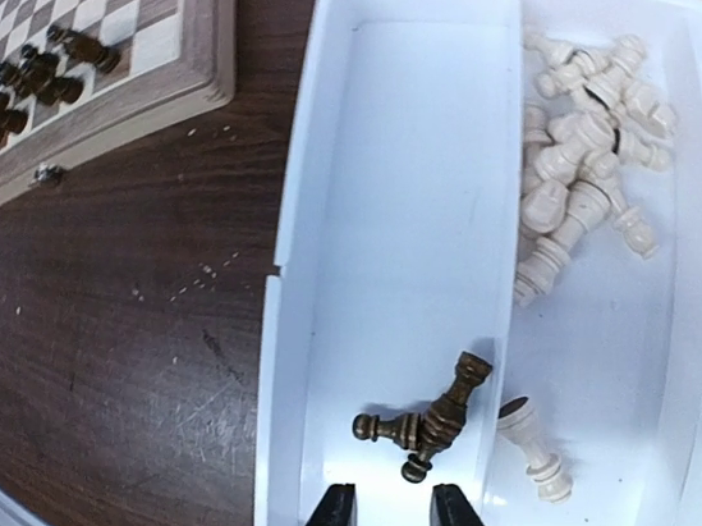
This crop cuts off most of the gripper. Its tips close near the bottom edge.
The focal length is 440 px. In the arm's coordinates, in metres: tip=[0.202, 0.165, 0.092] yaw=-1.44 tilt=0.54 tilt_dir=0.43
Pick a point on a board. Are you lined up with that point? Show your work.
Board: at (168, 19)
Going straight down, the gripper lands at: (424, 431)
Offset right in the picture ≈ -0.131 m
Offset up in the picture ≈ 0.204 m
Picture right, in the arm's axes = (cos(yaw), sin(yaw)) = (cos(-1.44), sin(-1.44)) = (0.130, -0.991)
Picture up, in the arm's axes = (-sin(yaw), cos(yaw)) = (0.991, 0.130)
Move = offset right · picture right + offset up · picture up = -0.131 · (0.130, -0.991) + 0.204 · (0.991, 0.130) = (0.185, 0.156) m
Goal = tip + move = (0.202, 0.165) + (0.185, 0.156) = (0.387, 0.321) m
Distance to move = √(0.185² + 0.156²) = 0.242 m
Lined up (within 0.02 m)? 0.242 ≥ 0.02, so no
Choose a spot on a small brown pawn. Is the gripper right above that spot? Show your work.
Small brown pawn: at (82, 49)
Going straight down, the gripper lands at: (424, 431)
Offset right in the picture ≈ -0.168 m
Offset up in the picture ≈ 0.182 m
Picture right, in the arm's axes = (cos(yaw), sin(yaw)) = (cos(-1.44), sin(-1.44)) = (0.130, -0.991)
Picture up, in the arm's axes = (-sin(yaw), cos(yaw)) = (0.991, 0.130)
Move = offset right · picture right + offset up · picture up = -0.168 · (0.130, -0.991) + 0.182 · (0.991, 0.130) = (0.159, 0.190) m
Goal = tip + move = (0.202, 0.165) + (0.159, 0.190) = (0.361, 0.355) m
Distance to move = √(0.159² + 0.190²) = 0.248 m
Lined up (within 0.02 m)? 0.248 ≥ 0.02, so no
